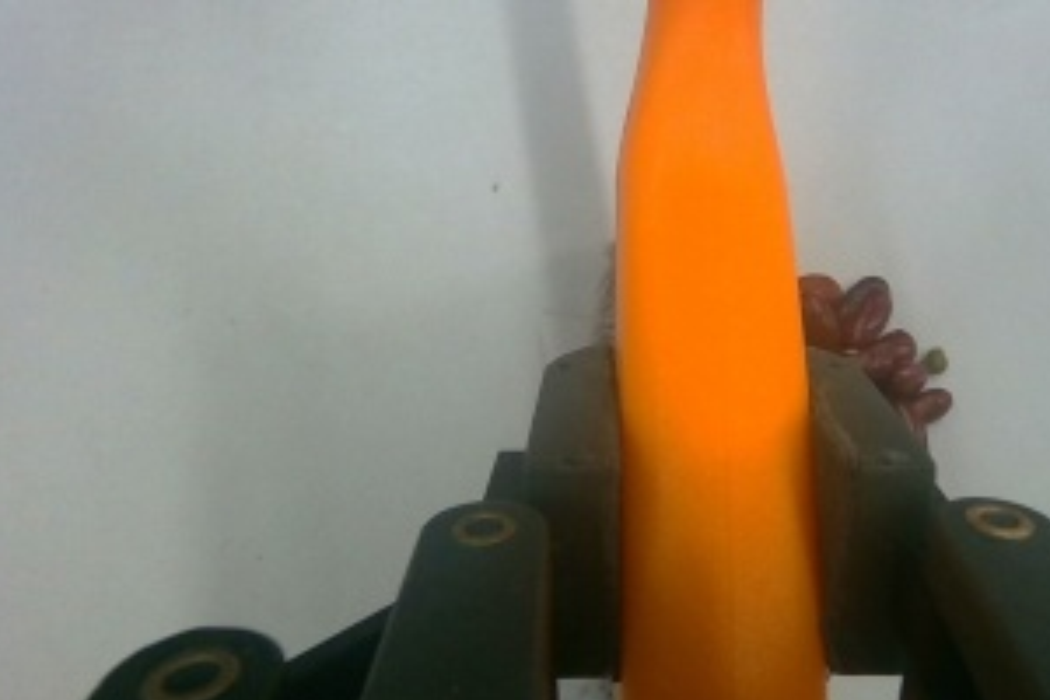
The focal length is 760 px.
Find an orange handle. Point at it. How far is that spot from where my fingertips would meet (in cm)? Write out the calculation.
Where the fingertips would meet: pixel (699, 464), depth ≈ 11.2 cm
Orange handle: pixel (726, 659), depth ≈ 7.7 cm
Ahead = object depth − fingertip depth = 7.7 − 11.2 = -3.5 cm
Right of the fingertips ≈ 0.0 cm
Down from the fingertips ≈ 1.8 cm
Straight-line distance = √(ahead² + right² + down²) = √((-3.5)² + 0.0² + 1.8²) = 3.9 cm
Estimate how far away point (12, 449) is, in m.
0.150
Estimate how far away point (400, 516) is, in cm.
15.0
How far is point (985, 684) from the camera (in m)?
0.060
